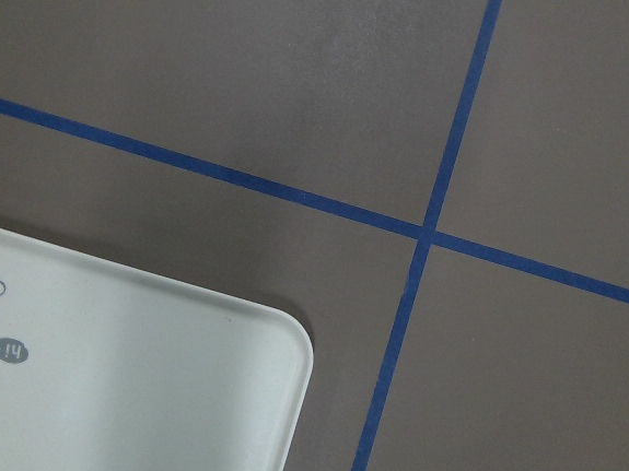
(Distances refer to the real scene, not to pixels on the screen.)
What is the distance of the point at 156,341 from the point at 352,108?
0.710 ft

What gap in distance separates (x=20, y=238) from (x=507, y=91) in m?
0.364

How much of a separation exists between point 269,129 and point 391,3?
13.0 cm

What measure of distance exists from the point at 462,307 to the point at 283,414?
148 millimetres

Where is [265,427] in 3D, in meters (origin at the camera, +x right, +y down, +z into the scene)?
(-0.035, 0.135, 0.356)

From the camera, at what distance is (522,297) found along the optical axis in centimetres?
37.1

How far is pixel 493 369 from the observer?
36.9 cm

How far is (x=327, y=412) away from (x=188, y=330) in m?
0.114

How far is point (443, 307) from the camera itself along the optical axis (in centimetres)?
36.7

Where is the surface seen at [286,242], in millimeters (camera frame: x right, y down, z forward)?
(-20, 5, 362)

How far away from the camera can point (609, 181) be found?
0.376m

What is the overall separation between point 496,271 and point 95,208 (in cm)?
29.1

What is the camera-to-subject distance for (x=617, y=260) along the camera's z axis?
376 mm

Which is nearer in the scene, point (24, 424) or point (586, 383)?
point (24, 424)

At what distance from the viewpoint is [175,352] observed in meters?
0.352

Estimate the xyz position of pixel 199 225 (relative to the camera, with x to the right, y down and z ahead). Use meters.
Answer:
(-0.082, -0.007, 0.358)

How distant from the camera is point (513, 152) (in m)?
0.373

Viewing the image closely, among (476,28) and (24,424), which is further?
(476,28)

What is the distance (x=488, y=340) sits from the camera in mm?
369

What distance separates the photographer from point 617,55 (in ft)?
1.244
